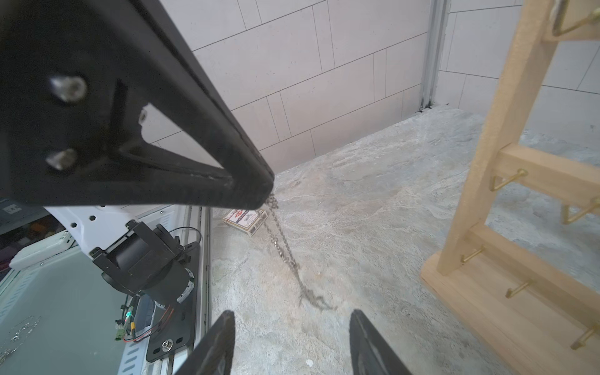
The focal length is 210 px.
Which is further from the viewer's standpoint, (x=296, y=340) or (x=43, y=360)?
(x=43, y=360)

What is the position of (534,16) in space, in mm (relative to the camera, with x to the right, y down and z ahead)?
(138, -96, 120)

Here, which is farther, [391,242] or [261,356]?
[391,242]

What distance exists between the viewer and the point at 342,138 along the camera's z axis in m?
0.684

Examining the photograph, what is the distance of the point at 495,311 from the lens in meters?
0.237

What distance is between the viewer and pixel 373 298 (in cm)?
29.6

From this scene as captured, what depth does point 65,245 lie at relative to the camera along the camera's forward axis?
1.961 ft

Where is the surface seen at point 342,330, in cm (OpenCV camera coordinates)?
(6.9, 16.2, 27.9)

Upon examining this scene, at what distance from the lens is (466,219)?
21.3 centimetres

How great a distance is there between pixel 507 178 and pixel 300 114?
0.509 m

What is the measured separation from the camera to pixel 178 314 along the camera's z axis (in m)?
0.352

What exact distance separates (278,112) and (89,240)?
1.568ft

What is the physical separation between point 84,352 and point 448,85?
0.996m

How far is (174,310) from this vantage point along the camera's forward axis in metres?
0.360

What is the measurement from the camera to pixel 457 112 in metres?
0.563

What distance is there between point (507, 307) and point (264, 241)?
1.169ft

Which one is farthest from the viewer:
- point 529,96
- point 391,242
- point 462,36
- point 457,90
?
point 457,90
